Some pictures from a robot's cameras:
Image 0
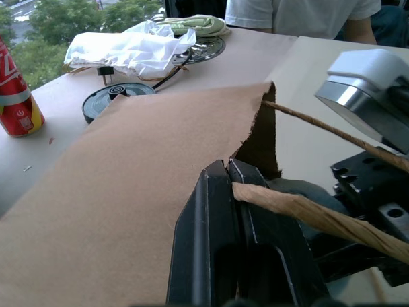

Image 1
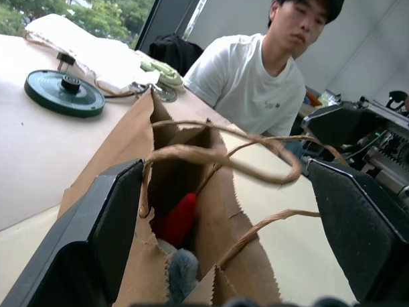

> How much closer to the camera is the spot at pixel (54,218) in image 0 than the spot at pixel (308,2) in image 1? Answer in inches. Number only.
23.8
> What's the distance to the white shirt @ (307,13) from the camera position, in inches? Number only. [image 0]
30.2
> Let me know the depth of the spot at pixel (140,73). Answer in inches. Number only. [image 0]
19.0
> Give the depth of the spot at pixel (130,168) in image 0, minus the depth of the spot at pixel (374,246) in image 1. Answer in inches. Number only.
3.5
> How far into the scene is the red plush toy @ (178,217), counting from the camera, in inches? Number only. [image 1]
8.9
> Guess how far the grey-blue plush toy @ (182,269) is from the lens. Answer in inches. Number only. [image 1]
7.3
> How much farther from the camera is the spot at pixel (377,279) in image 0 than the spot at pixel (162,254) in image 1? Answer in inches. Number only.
4.0
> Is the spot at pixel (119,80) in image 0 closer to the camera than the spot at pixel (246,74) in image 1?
Yes.
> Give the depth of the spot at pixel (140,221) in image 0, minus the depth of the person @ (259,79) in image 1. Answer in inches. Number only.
-31.2
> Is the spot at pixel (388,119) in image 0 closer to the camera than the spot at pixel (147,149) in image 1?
Yes.
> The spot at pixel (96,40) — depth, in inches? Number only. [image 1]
22.3
